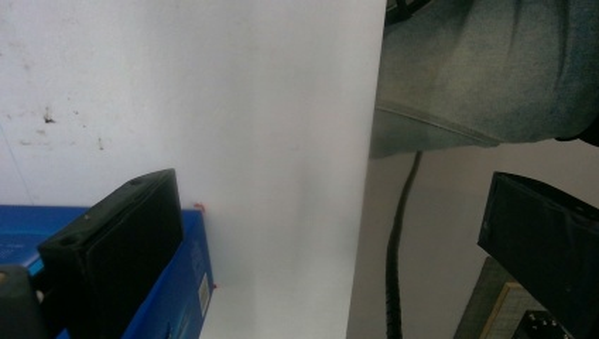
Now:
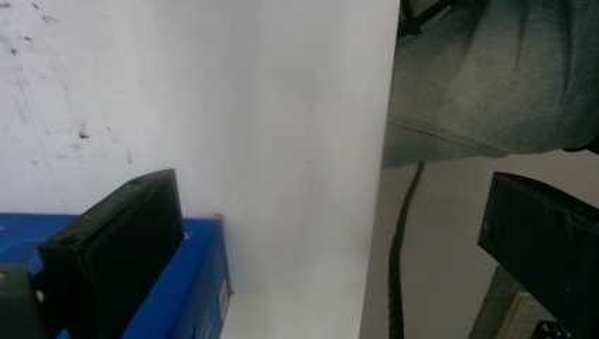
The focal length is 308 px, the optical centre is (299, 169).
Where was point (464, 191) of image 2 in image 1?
[455, 182]
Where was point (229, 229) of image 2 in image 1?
[210, 221]
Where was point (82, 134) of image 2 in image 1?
[47, 119]
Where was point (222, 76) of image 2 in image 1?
[198, 56]
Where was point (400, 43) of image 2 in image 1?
[391, 28]
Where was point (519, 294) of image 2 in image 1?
[507, 284]
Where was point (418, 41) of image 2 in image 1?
[410, 25]
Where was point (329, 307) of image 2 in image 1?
[316, 300]
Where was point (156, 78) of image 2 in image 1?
[126, 57]
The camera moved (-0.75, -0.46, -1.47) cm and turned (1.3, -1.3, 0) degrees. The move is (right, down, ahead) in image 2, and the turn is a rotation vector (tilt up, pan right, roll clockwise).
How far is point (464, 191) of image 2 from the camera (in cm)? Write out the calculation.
In image 1: (455, 182)
Lens distortion: small
With the camera's turn undone = (455, 182) rotated by (-1.3, 1.3, 0) degrees = (464, 189)
Disparity in y = 189 − 191 = -2 px, too small to triangulate
Depth ≈ 98.9 cm
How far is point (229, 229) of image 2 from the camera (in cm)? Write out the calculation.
In image 1: (210, 221)
Lens distortion: small
With the camera's turn undone = (210, 221) rotated by (-1.3, 1.3, 0) degrees = (217, 228)
Disparity in x = 217 − 229 = -12 px
Pixels from centre = 217 − 299 = -82 px
Depth = (focal length × move right − pixels from centre × move ahead) ÷ disparity = (308 × (-0.75) − (-82) × (-1.47)) ÷ (-12) = (-231 − 120.54) ÷ (-12) = -351.54 ÷ (-12) = 29.3 cm
